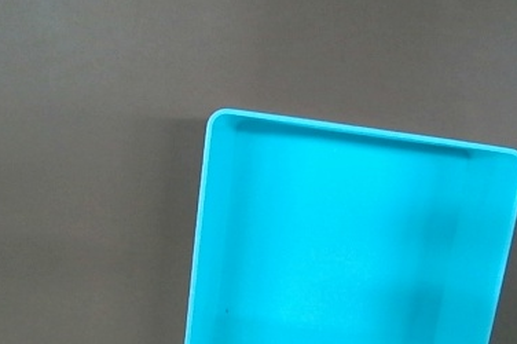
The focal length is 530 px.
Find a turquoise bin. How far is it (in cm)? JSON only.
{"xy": [351, 244], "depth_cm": 49.6}
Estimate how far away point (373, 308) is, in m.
0.506
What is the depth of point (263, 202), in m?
0.491
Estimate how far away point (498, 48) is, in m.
0.470
